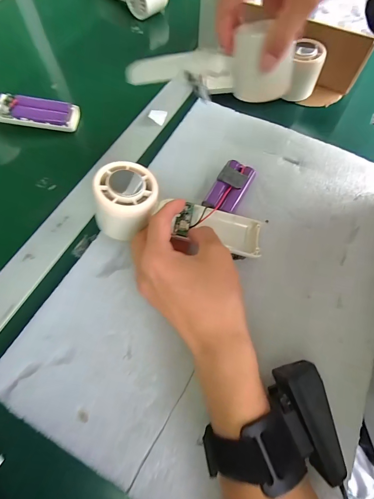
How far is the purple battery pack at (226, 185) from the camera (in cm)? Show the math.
Endpoints: (238, 162), (212, 208)
Real size ≈ 5.9 cm
Size in the image = sqrt((238 - 212)^2 + (208 - 162)^2) = 53 px
Focal length ≈ 270 px
Distance = focal length * real size / size in the image = 270 * 5.9 / 53 = 30.1 cm
